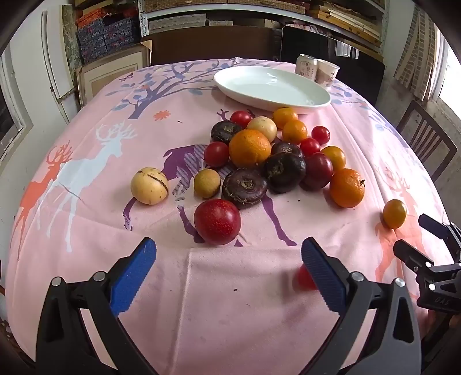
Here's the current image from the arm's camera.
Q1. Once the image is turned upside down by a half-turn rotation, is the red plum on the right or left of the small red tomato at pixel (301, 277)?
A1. right

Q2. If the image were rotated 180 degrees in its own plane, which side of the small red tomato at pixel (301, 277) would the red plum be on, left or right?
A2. right

